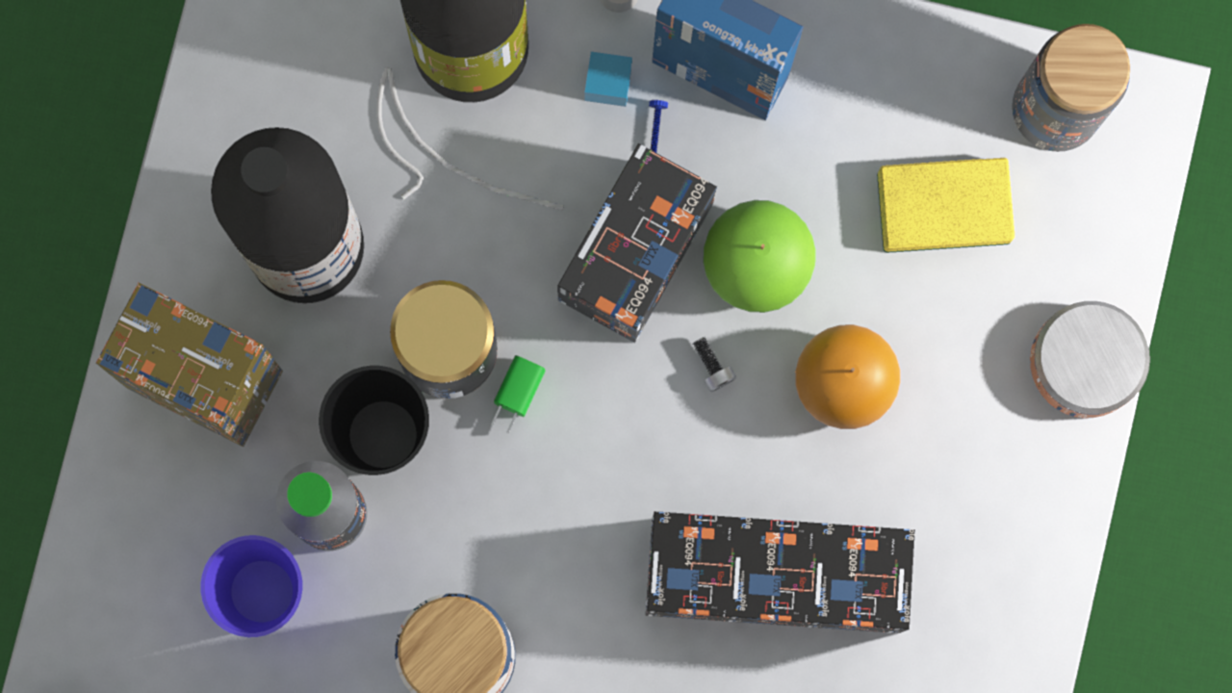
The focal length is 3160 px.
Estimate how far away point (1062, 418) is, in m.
2.366
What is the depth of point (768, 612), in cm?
227.2
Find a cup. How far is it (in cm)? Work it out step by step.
Location: (373, 420)
Edge pixels: (319, 420), (428, 420)
Size in the image = 428 − 319 = 109 px
Real size ≈ 8.2 cm
Depth = focal length × real size ÷ size in the image = 3160 × 8.2 ÷ 109 = 237.7 cm
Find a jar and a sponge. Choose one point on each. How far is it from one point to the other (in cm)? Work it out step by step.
Jar: pixel (1071, 88), depth ≈ 224.7 cm
Sponge: pixel (945, 205), depth ≈ 236.0 cm
Gap in the image plane ≈ 11.0 cm
Depth gap = 236.0 − 224.7 = 11.3 cm
Distance = √(gap in the image plane² + depth gap²) = √(11.0² + 11.3²) = 15.8 cm
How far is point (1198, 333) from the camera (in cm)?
310.2
